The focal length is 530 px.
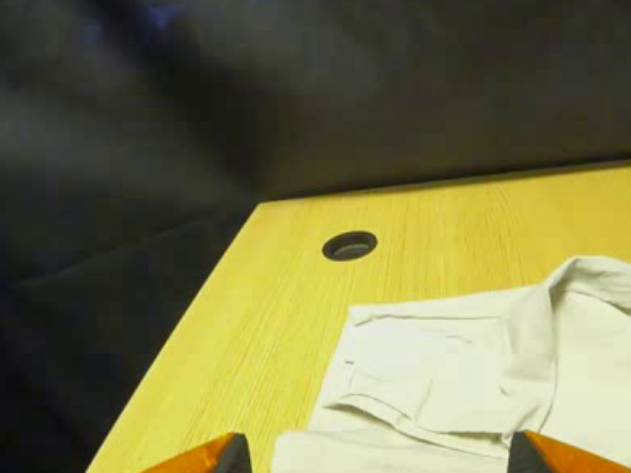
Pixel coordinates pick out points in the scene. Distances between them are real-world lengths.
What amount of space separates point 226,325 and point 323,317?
83 millimetres

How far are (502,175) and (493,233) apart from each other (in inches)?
5.25

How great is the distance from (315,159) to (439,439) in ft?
1.255

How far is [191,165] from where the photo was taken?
22.60 inches

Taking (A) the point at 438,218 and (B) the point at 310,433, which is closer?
(B) the point at 310,433

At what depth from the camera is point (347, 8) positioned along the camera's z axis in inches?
17.88

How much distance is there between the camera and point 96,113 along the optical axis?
1.729 feet

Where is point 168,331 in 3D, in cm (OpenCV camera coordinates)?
(-20.6, 15.0, 68.9)

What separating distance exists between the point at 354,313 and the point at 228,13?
0.350 meters

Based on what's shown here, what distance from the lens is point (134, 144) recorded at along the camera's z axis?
0.552m

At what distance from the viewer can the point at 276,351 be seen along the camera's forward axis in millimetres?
373

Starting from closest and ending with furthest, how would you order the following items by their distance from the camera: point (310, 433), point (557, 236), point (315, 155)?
point (310, 433), point (557, 236), point (315, 155)

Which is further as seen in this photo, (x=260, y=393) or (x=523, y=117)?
(x=523, y=117)

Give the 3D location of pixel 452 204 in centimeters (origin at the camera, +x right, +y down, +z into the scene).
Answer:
(14.2, -3.8, 52.1)

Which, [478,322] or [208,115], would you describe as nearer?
[478,322]

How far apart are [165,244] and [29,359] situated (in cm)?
33.6

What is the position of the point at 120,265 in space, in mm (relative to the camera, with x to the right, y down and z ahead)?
(-251, 43, 628)

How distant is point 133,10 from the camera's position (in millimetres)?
469

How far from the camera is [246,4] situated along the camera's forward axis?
0.462 metres

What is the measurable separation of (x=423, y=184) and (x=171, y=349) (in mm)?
339

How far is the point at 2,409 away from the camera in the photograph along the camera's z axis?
1.979ft

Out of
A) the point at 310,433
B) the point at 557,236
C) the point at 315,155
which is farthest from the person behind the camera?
the point at 315,155

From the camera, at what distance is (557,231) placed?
1.395ft
